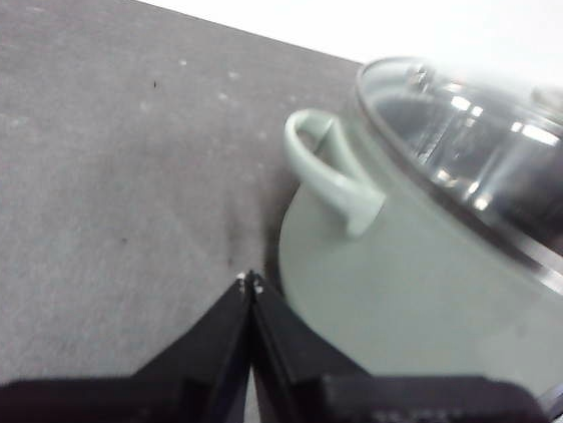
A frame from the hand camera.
Question: Is the pot seen at (421,233) on the gripper's right or left side?
Answer: Right

